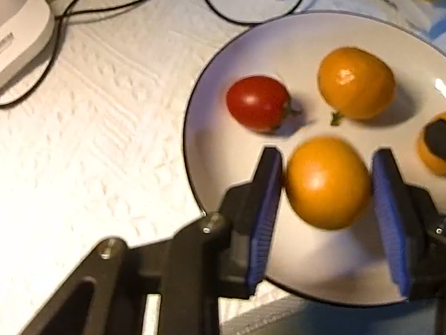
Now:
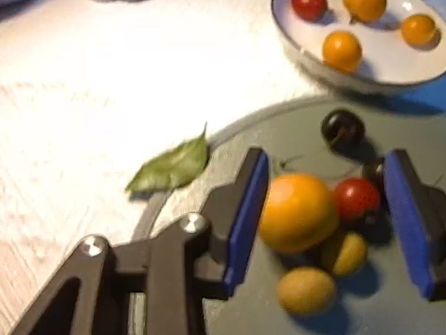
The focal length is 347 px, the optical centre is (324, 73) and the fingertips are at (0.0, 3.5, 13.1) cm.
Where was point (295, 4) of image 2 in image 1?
[233, 107]
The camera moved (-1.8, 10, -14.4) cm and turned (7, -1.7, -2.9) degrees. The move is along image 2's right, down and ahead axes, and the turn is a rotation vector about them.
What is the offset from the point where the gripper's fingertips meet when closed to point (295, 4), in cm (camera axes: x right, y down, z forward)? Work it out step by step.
Same point in image 1: (233, 107)
Lens distortion: small
With the camera's turn undone = (233, 107) rotated by (-7, 1.7, 2.9) degrees = (240, 146)
Shift in y = 146 - 4 = 142 px
Pixels from centre = 146 - 73 = 73 px
Depth = (focal length · move down - pixels from centre · move ahead) / shift = (347 · 10 - 73 · (-14.4)) / 142 = (3470 - (-1051.2)) / 142 = 4521.2 / 142 = 31.8 cm
Right of the camera = (x - centre x) · depth / focal length = (295 - 324) · 31.8 / 347 = -2.7 cm
Down from the camera = (y - centre y) · depth / focal length = (4 - 73) · 31.8 / 347 = -6.3 cm
From the fingertips = (right, down, depth) - fingertips = (-2.7, -6.3, 31.8) - (0.0, 3.5, 13.1) = (-2.7, -9.8, 18.7) cm
If I closed now, would that point be between the fingertips? no
